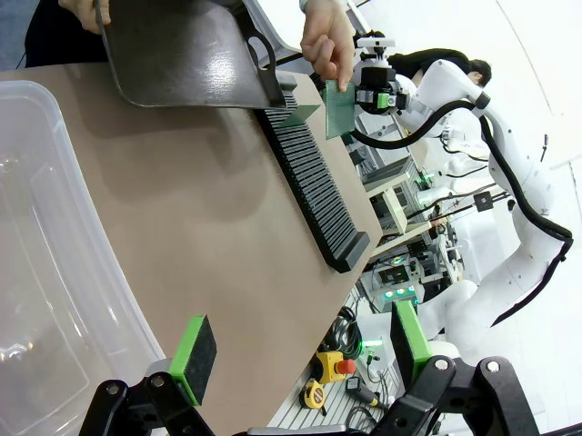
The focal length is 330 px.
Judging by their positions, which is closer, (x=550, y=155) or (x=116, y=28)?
(x=116, y=28)

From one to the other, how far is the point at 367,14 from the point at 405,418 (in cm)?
331.2

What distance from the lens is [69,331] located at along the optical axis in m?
0.268

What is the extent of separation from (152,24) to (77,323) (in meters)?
0.413

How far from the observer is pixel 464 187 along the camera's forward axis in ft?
8.393

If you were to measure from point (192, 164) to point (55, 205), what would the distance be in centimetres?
24.3

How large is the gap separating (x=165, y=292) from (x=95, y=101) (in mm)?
274

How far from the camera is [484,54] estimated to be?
7.621 feet

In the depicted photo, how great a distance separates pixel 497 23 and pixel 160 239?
3.258 metres

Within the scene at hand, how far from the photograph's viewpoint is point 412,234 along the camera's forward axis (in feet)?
6.856

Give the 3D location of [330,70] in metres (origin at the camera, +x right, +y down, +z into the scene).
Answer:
(0.059, -0.225, 0.449)

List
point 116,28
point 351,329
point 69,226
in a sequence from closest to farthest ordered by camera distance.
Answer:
point 69,226 → point 116,28 → point 351,329

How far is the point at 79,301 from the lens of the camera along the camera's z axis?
28.7 cm

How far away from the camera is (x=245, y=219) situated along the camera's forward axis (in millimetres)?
556

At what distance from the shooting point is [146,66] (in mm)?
380

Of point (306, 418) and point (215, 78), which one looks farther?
point (306, 418)

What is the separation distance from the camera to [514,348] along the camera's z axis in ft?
7.784

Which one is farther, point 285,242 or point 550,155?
point 550,155

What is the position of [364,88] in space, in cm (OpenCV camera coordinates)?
(13.0, -23.9, 54.3)

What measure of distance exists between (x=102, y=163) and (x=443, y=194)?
2600mm

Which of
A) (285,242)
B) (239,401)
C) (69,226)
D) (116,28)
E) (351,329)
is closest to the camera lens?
(69,226)

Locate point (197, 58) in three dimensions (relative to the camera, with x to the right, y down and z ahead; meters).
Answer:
(-0.150, -0.265, 0.471)

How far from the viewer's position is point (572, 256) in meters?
2.179
